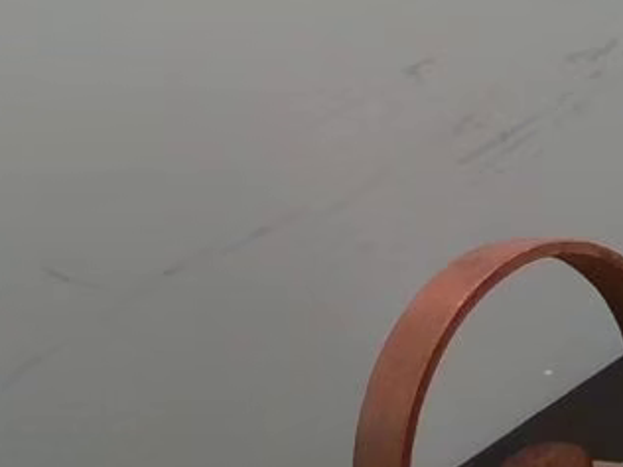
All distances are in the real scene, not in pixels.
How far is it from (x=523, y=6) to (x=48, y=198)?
0.267 m

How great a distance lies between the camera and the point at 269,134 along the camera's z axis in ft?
1.290

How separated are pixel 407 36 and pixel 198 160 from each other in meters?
0.126

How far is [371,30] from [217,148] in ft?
0.327

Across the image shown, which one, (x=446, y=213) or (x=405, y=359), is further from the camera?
(x=446, y=213)

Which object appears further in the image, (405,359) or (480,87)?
(480,87)

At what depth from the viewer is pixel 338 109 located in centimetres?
40.2

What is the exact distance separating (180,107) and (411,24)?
127 mm

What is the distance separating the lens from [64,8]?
357 mm

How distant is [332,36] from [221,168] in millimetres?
87

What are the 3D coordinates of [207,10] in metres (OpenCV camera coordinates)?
(-0.050, -0.107, 0.375)

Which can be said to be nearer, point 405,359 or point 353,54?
point 405,359

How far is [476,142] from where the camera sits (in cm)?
43.0

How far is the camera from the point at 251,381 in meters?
0.411

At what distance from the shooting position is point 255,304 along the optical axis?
1.327ft

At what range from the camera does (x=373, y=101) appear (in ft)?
1.337

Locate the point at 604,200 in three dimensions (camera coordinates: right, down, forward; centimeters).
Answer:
(17.1, -2.0, 46.1)

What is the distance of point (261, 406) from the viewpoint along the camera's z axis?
0.415 m

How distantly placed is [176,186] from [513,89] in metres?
0.192

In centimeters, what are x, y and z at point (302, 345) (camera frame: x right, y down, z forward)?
(-0.5, 5.9, 41.5)

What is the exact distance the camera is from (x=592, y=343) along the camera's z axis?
46.9cm
